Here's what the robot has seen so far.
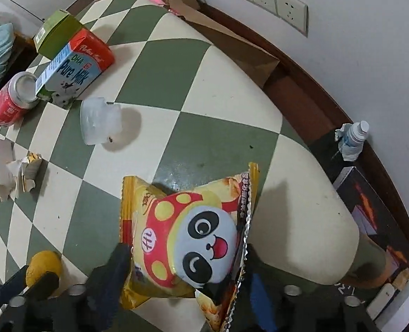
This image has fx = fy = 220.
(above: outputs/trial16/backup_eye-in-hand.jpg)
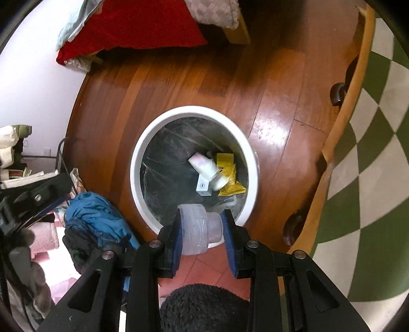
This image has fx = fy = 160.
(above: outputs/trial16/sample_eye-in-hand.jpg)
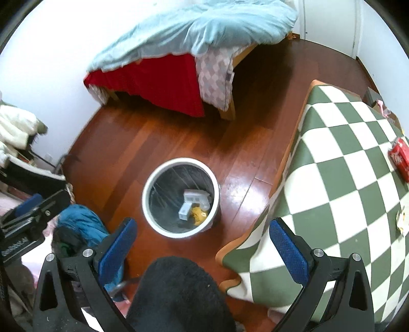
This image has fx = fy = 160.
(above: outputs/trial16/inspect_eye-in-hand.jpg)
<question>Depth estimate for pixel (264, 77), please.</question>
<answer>Pixel (264, 77) sits about 0.973m away.</answer>
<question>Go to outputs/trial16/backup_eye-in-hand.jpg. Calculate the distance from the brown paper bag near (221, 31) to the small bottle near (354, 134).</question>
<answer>I'd say 0.368m.</answer>
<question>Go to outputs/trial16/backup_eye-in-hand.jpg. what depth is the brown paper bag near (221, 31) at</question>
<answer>Maybe 0.430m.</answer>
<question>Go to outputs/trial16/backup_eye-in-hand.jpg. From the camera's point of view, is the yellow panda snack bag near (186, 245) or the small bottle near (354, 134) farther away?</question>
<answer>I'd go with the small bottle.</answer>
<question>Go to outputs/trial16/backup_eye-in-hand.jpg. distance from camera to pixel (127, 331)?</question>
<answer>Approximately 0.127m.</answer>
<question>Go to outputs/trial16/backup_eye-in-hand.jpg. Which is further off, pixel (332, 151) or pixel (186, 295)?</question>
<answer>Pixel (332, 151) is further away.</answer>
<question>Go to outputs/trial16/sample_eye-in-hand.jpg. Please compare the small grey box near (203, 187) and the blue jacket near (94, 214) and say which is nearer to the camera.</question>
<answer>It looks like the small grey box is nearer.</answer>
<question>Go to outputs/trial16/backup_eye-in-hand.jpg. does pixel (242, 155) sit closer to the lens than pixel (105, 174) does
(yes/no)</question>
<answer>Yes.</answer>
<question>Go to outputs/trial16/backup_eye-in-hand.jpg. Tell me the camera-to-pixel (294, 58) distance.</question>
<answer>Approximately 0.513m.</answer>
